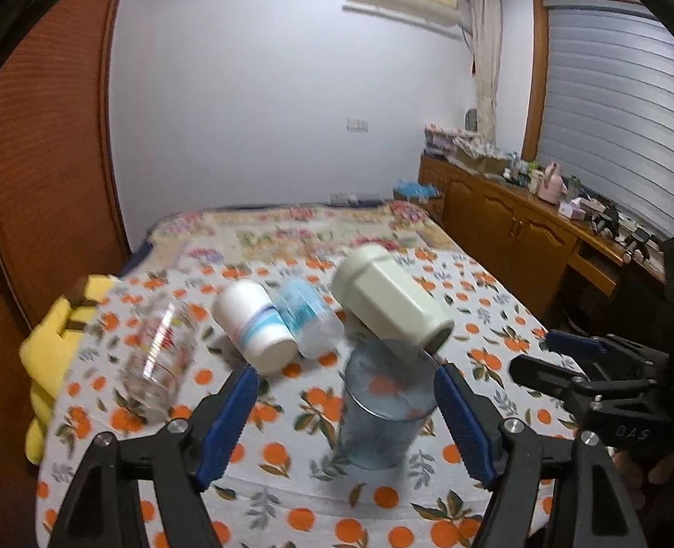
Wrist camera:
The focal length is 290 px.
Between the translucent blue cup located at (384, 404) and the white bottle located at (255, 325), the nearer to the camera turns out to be the translucent blue cup.
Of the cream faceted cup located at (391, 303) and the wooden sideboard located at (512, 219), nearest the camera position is the cream faceted cup.
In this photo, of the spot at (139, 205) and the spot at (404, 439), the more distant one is the spot at (139, 205).
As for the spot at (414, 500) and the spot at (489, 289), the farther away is the spot at (489, 289).
